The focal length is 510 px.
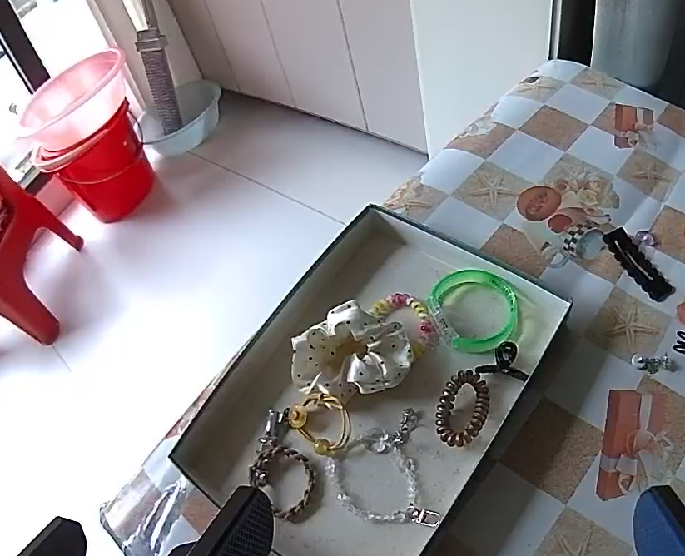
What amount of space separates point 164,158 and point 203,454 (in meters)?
1.486

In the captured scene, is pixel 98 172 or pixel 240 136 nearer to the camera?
pixel 98 172

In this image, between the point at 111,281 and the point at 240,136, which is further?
the point at 240,136

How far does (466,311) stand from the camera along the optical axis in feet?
1.408

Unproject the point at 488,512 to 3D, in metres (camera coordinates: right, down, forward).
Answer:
(0.104, 0.171, 0.336)

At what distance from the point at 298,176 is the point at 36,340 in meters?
0.936

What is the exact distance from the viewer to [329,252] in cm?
46.3

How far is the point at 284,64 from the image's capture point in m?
1.377

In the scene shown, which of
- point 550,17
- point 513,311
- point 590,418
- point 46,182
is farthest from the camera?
point 46,182

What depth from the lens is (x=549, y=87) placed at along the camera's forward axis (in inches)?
23.45

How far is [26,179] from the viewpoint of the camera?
5.214 ft

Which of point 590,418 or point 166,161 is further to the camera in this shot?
point 166,161

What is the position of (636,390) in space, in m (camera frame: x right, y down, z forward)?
(0.235, 0.087, 0.357)

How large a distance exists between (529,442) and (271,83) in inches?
55.07

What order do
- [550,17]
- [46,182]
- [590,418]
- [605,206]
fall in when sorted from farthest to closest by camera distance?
[46,182] > [550,17] > [605,206] > [590,418]

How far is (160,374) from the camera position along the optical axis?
1.186m

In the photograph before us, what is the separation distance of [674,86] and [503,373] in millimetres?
551

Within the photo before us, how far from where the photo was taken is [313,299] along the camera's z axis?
469mm

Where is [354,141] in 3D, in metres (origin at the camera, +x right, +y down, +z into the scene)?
(0.023, -0.398, 1.459)

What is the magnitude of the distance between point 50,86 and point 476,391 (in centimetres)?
163.9

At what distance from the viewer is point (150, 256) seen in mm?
1424

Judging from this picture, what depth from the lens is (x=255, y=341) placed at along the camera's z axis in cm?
42.7

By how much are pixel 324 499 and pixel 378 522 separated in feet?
0.151
